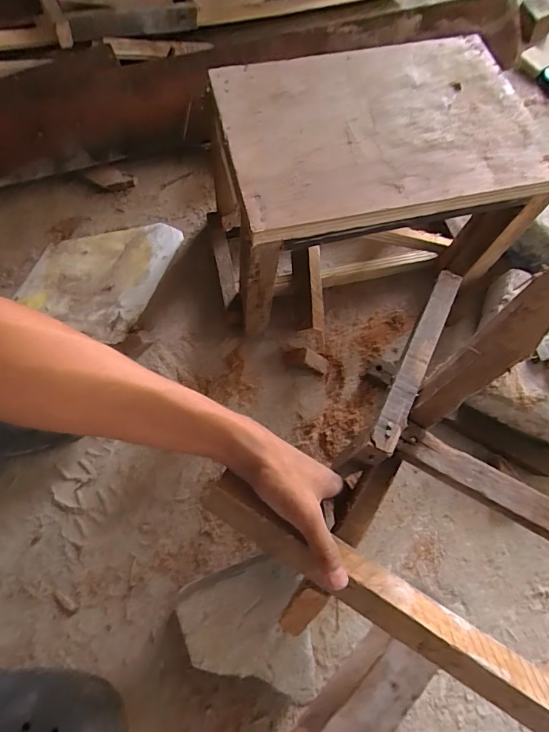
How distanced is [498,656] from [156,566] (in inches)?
13.09

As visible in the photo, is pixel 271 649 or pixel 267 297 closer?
pixel 271 649

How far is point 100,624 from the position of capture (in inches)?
17.60

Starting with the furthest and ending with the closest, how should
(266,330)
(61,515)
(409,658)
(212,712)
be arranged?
(266,330) > (61,515) > (212,712) > (409,658)

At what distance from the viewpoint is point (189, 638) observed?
39.1 centimetres

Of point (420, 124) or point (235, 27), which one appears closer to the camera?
point (420, 124)

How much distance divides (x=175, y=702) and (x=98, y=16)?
2.998ft

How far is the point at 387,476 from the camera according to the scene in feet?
1.275

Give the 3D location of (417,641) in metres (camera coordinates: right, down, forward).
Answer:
(0.109, 0.213, 0.339)

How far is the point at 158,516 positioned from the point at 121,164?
21.29 inches

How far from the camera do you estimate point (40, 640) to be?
1.422 ft

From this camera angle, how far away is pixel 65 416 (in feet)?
0.957

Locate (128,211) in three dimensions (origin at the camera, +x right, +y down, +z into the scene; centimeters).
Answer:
(-23.0, -24.0, 65.3)

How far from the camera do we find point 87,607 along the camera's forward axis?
45.1cm

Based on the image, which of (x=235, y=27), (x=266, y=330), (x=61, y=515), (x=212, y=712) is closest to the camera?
(x=212, y=712)

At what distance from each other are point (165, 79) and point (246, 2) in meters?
0.347

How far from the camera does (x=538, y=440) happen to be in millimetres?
555

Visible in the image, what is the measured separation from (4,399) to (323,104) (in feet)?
1.400

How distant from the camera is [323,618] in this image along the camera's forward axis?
47.4 centimetres

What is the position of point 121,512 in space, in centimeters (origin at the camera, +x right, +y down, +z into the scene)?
(-18.1, 17.2, 49.0)

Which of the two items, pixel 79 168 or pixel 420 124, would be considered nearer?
pixel 420 124

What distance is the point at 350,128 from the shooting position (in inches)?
17.89

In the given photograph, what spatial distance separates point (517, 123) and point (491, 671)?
0.512 metres
